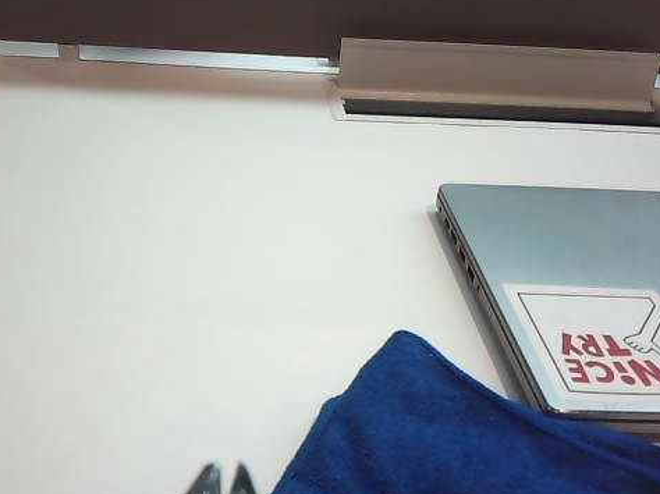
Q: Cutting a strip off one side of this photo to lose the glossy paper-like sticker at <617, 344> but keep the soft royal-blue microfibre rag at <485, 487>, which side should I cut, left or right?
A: right
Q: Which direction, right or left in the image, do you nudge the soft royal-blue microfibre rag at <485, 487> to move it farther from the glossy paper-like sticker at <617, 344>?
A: left
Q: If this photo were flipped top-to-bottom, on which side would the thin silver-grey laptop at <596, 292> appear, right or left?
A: right
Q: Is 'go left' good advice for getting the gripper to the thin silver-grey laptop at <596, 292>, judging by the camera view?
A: no
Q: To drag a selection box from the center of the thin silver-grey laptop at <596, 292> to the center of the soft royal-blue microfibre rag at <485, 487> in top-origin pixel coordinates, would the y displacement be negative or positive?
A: positive
